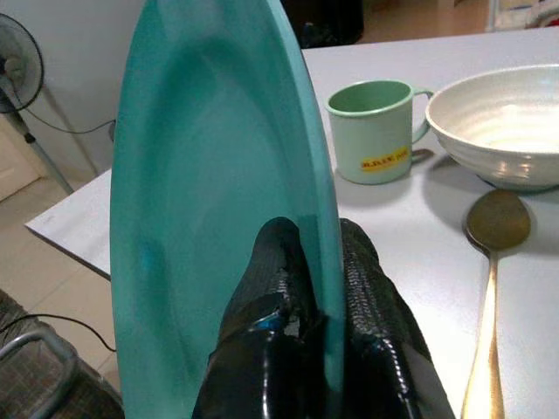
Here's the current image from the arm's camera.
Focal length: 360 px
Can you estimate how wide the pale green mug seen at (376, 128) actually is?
82 mm
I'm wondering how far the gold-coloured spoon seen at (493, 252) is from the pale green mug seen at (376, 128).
149 mm
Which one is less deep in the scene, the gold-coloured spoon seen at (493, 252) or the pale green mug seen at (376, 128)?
the gold-coloured spoon
